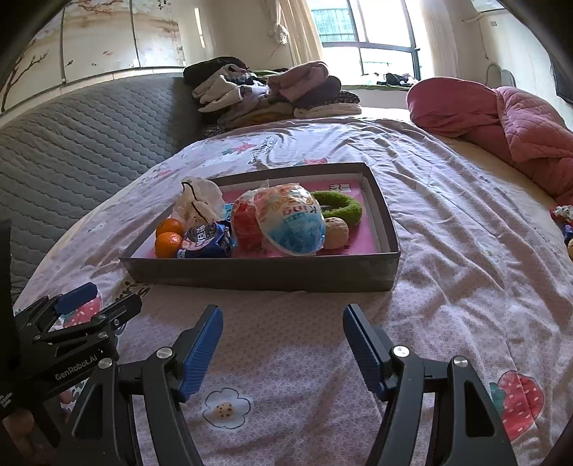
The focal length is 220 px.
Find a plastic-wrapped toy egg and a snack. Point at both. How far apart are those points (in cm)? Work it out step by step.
Plastic-wrapped toy egg: at (337, 228), depth ≈ 18.6 cm
Snack: at (210, 240), depth ≈ 20.6 cm
Offset across the image ≈ 11.8 cm
Depth offset = 20.6 - 18.6 = 2.0 cm
Total distance = √(offset across the image² + depth offset²) = √(11.8² + 2.0²) = 12.0 cm
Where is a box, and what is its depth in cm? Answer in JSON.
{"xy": [367, 267], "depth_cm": 15.3}
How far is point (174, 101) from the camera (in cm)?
98.3
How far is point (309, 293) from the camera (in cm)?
17.4
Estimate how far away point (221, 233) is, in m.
0.214
